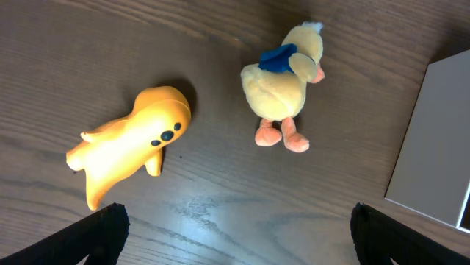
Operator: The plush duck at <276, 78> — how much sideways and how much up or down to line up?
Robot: Right by 1.6 in, up by 0.5 in.
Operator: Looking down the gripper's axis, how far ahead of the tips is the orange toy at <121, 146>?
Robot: 5.5 in.
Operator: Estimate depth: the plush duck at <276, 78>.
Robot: 9.7 in.
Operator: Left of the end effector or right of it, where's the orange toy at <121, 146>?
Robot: Left.
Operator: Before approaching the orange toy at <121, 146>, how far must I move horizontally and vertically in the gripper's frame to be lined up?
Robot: Left by 4.6 in, down by 1.8 in.
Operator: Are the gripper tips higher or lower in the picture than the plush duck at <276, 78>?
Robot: Lower.
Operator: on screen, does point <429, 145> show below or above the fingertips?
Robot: Above.
